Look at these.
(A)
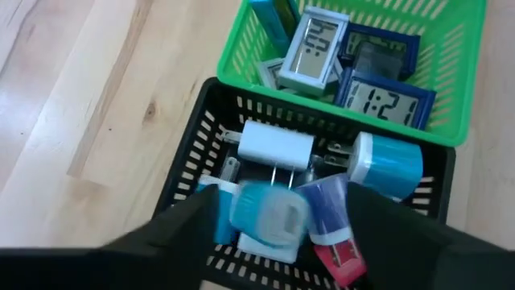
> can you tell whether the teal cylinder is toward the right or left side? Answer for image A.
right
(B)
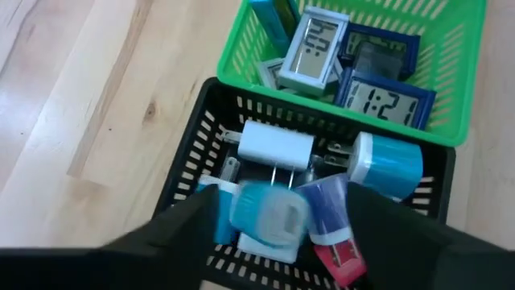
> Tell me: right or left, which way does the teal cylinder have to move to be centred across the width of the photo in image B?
left
